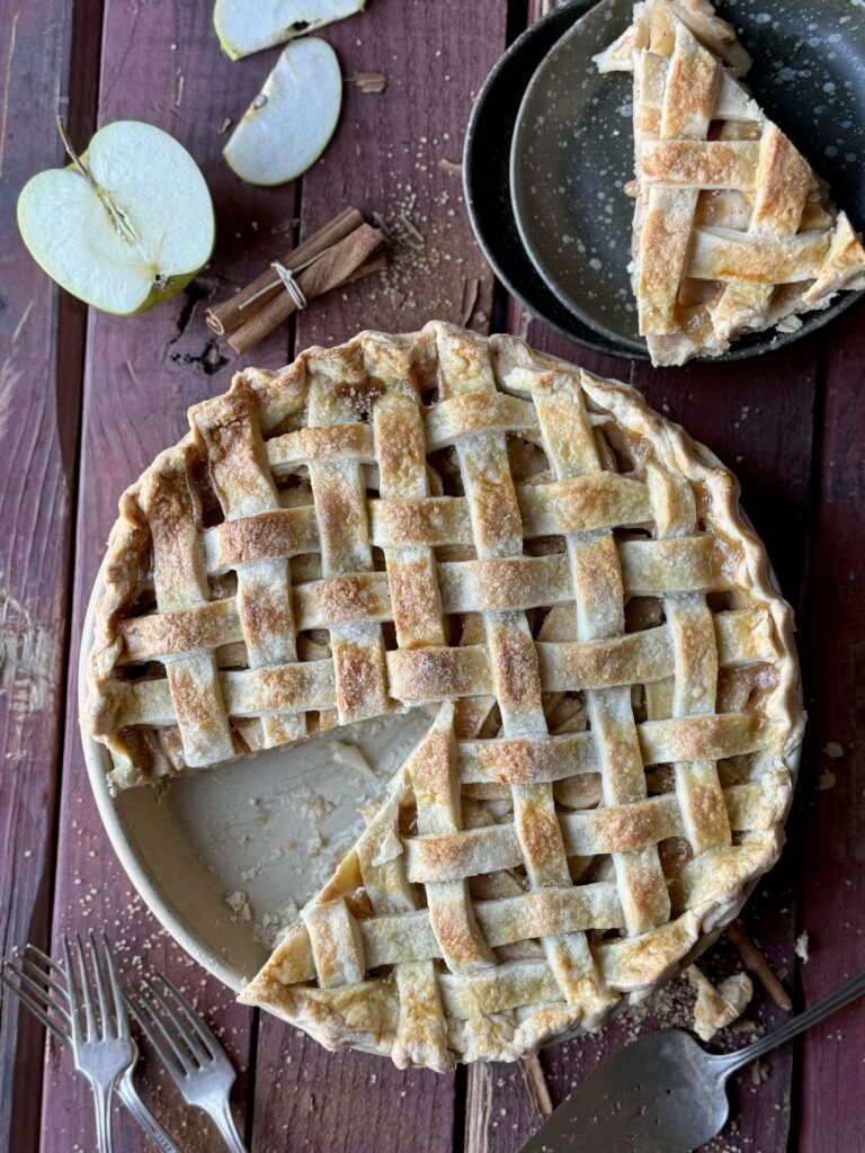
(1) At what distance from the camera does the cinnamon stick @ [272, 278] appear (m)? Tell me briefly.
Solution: Roughly 0.646 metres from the viewpoint.
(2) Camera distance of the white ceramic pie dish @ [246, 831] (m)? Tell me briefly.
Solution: It's roughly 0.628 metres from the lens.
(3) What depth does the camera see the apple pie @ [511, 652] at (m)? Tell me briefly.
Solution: 0.573 metres from the camera.
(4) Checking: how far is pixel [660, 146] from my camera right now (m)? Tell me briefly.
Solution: It's about 0.585 metres away.
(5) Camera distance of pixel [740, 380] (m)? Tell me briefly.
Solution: Its depth is about 0.640 metres.
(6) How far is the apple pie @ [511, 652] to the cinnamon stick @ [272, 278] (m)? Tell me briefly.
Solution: 0.176 metres
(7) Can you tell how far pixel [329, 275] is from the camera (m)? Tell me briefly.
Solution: Estimated at 0.645 metres.
